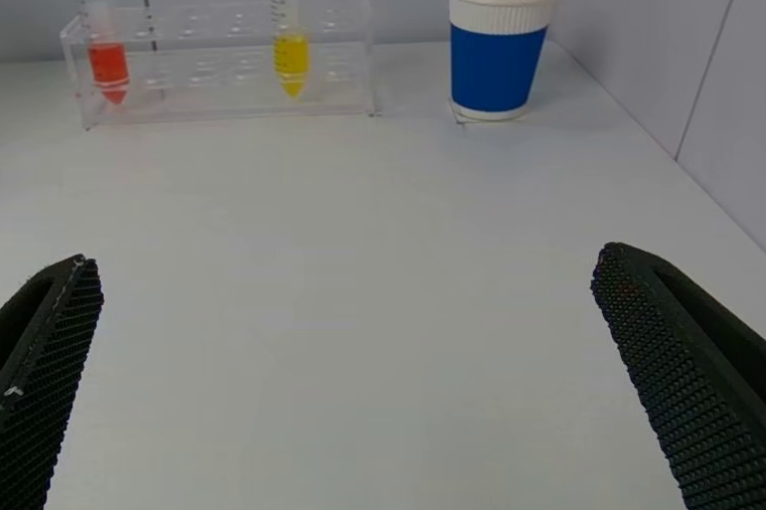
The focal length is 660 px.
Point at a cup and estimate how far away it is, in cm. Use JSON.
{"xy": [499, 3], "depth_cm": 43.9}
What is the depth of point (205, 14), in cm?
65.2
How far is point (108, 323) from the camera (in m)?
0.334
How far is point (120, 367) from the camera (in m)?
0.309
